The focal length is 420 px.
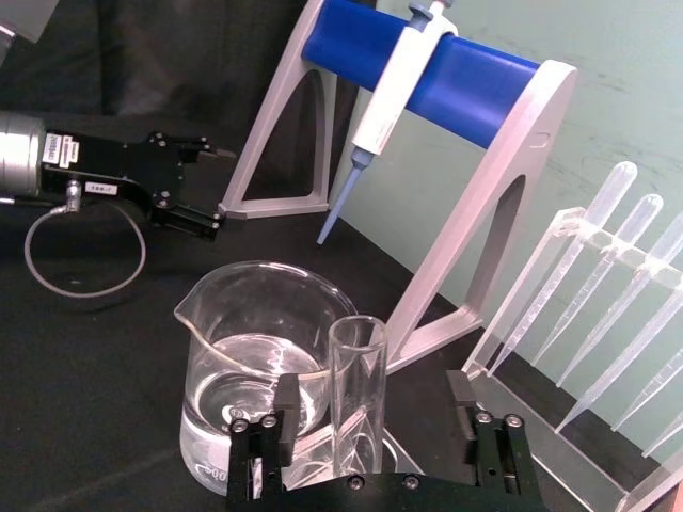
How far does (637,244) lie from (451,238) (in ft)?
1.467

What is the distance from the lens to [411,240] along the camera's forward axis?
35.62 inches

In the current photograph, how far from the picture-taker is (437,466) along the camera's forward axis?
317 millimetres

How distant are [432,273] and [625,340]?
1.634 ft

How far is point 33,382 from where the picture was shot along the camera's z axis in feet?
0.927

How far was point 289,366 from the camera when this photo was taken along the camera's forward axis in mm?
264

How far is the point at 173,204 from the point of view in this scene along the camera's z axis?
32.5 centimetres

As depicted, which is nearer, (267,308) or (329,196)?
(267,308)

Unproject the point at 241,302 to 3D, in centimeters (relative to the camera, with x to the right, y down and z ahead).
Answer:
(-6.1, 2.8, 25.9)

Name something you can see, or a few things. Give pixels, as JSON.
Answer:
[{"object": "test tube", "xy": [358, 385]}, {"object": "beaker", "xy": [248, 357]}]

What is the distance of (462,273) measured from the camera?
2.714ft

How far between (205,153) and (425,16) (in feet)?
0.724

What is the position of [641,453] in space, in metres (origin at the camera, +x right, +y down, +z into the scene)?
(0.274, 0.180, 0.379)

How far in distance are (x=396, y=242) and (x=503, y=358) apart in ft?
1.906

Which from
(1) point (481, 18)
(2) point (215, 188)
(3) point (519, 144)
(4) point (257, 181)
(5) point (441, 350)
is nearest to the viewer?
(3) point (519, 144)

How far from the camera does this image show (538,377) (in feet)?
1.440

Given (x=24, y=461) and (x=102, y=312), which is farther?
(x=102, y=312)

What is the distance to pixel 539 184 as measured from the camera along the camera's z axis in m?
0.693
